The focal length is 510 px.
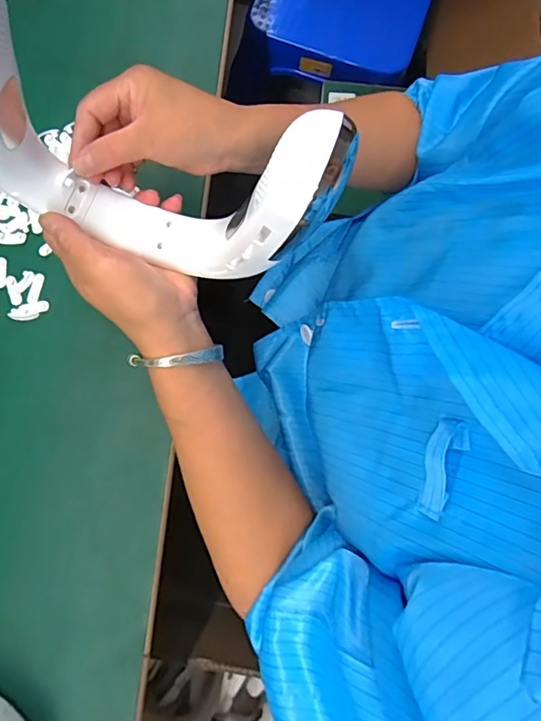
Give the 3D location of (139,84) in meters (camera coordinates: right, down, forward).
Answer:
(-0.085, -0.182, 0.293)

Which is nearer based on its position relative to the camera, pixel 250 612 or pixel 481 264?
pixel 481 264

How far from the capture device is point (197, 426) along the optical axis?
350mm

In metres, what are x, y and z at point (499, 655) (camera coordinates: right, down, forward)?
(0.070, 0.088, 0.202)

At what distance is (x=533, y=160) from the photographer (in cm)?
26.3

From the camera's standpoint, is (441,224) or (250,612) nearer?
(441,224)

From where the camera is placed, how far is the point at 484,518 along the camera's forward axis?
0.241 m

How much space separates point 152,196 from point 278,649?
0.284 m

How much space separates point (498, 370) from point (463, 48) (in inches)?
47.66

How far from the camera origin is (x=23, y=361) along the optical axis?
446 mm

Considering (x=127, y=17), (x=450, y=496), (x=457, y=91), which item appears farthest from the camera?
(x=127, y=17)

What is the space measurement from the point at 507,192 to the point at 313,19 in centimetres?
71.6

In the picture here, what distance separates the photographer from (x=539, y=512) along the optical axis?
0.741 ft

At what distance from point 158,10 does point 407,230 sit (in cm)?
36.9

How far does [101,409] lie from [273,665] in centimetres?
22.8

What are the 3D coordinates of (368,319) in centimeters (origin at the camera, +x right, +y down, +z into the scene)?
(5.7, -3.0, 31.7)

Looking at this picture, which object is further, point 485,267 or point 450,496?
point 485,267

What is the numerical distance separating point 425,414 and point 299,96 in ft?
2.569

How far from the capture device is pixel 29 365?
447mm

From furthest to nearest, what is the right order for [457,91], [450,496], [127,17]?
[127,17], [457,91], [450,496]

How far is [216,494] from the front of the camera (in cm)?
37.0

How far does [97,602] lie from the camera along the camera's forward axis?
460 mm

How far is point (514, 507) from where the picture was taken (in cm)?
23.5
